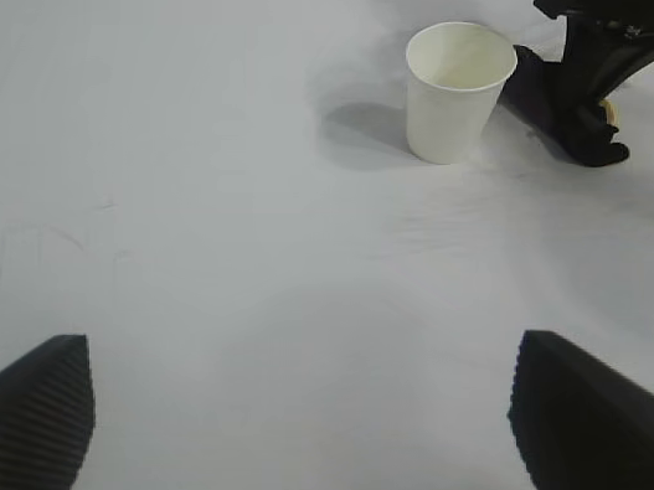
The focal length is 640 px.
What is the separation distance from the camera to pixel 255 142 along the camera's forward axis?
1.693 feet

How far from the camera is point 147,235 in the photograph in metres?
0.460

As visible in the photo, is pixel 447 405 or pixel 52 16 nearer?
pixel 447 405

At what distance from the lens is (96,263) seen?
44.6 cm

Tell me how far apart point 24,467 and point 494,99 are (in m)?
0.416

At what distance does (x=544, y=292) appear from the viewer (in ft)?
1.428

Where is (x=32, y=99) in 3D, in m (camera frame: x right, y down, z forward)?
(-0.252, -0.124, 0.541)

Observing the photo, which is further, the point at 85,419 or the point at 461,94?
the point at 461,94

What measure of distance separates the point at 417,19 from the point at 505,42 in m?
0.177

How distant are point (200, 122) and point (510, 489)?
0.355m

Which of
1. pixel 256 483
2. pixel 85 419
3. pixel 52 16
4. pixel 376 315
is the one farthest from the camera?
pixel 52 16

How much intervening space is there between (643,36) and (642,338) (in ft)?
0.690

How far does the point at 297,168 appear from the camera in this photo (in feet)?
1.638

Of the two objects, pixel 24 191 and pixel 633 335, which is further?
pixel 24 191

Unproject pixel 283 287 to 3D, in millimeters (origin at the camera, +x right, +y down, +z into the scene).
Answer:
(-30, 29, 436)

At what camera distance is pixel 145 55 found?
0.577m

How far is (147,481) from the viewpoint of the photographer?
1.189 ft

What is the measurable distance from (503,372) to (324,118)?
0.825 ft

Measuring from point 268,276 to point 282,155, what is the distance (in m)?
0.114

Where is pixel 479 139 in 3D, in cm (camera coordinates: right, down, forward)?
(12.2, -8.5, 51.7)

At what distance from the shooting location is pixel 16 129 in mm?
520

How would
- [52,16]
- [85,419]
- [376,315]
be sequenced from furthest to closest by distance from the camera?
1. [52,16]
2. [376,315]
3. [85,419]

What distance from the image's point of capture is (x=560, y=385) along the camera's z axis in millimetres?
106
